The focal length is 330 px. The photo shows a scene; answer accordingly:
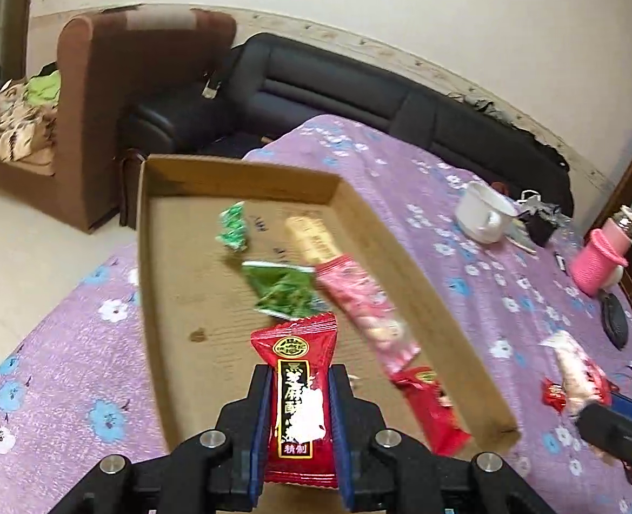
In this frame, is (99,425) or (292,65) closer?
(99,425)

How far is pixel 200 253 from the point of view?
9.58 inches

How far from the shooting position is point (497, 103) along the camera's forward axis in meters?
1.423

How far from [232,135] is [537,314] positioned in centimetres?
133.9

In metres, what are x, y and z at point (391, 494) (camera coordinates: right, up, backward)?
(0.018, -0.053, -0.060)

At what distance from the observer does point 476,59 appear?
1.339 metres

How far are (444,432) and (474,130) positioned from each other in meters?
1.522

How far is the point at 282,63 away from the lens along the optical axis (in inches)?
53.93

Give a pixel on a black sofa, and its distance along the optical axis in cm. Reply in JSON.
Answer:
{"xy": [357, 86], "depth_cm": 136.2}

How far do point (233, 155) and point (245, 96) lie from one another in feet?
1.297

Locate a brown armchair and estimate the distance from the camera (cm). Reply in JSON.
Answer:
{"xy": [97, 102], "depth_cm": 90.4}

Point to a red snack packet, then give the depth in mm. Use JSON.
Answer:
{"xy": [300, 394], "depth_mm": 108}

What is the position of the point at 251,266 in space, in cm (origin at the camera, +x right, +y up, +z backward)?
(-4.5, -0.6, -22.7)

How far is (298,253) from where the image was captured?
0.920 feet

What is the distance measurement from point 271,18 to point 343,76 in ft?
1.940

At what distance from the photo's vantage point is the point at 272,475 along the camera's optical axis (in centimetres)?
9.0

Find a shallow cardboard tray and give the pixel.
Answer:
(151, 270)

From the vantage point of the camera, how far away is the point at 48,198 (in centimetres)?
113.8

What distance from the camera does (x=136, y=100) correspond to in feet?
3.530

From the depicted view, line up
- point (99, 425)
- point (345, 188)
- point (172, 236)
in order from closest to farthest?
point (99, 425) → point (172, 236) → point (345, 188)

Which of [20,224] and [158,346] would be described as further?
[20,224]
